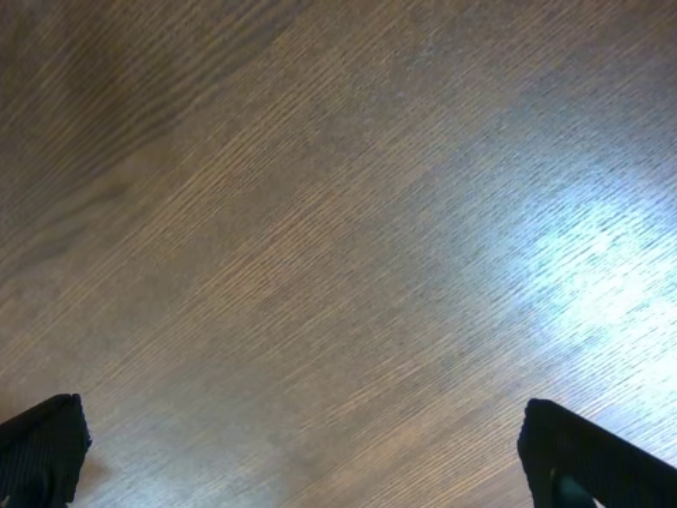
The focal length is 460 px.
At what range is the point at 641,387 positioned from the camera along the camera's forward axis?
0.947 ft

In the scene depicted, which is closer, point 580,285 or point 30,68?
point 30,68

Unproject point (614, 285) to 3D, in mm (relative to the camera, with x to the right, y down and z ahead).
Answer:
(153, 18, 268)

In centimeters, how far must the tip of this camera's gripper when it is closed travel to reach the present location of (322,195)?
16.6

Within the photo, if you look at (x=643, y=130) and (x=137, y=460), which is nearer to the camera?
(x=643, y=130)

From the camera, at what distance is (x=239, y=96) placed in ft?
0.754

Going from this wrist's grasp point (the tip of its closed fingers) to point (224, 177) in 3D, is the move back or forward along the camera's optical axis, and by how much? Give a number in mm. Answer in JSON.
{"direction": "forward", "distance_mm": 148}

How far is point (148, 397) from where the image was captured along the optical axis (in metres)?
0.284

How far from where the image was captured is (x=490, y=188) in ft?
0.816

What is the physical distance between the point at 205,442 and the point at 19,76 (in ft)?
0.793

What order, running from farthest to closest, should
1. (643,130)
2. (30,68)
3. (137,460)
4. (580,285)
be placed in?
1. (137,460)
2. (580,285)
3. (643,130)
4. (30,68)

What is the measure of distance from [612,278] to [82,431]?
0.271 m

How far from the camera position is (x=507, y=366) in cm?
28.2

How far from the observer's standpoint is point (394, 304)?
268 mm

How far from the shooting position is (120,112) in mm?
230

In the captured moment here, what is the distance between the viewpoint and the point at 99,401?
0.932 ft

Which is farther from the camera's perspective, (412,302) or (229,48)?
(412,302)

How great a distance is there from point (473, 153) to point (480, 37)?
0.181 feet

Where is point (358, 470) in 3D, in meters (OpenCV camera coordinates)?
(0.013, 0.143, 0.305)

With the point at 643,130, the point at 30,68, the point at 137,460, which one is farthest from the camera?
the point at 137,460

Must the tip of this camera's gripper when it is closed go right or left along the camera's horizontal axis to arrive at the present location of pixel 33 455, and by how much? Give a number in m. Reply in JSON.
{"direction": "left", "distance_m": 0.043}

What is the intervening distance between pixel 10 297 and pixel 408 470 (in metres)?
0.275

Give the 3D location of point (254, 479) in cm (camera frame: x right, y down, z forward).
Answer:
(-5.7, 15.3, 30.6)

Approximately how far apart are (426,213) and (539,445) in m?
0.172

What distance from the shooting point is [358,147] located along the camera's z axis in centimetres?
24.0

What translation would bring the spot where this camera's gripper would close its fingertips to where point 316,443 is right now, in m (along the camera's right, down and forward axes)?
(-0.006, 0.089, 0.203)

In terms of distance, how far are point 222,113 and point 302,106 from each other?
4.2 centimetres
